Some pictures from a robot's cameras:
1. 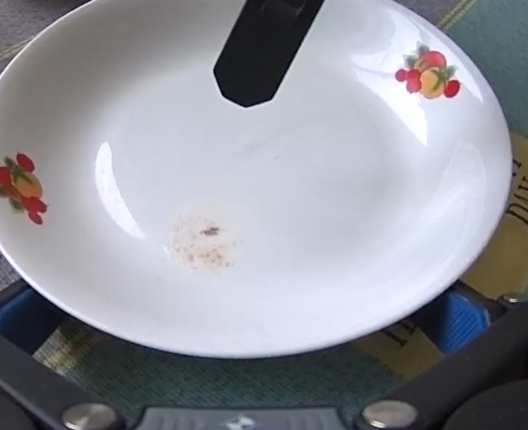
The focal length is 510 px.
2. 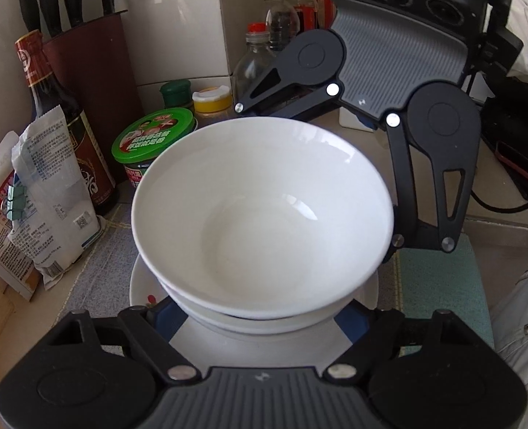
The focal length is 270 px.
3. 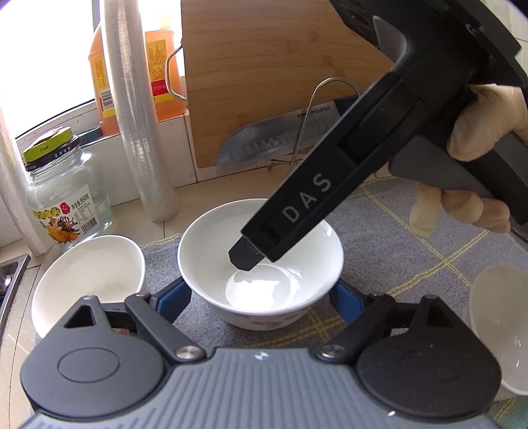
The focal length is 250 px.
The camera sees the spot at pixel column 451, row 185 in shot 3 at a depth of 9.2cm.
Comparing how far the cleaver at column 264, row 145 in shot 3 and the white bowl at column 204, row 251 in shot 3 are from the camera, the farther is the cleaver.
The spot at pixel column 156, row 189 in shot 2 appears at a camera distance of 11.8cm.
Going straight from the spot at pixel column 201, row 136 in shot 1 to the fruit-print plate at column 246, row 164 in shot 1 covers 2.0cm.
